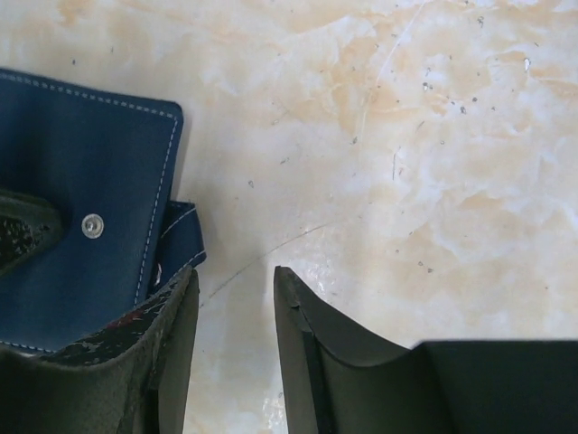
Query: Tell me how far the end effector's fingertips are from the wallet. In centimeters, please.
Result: 7.9
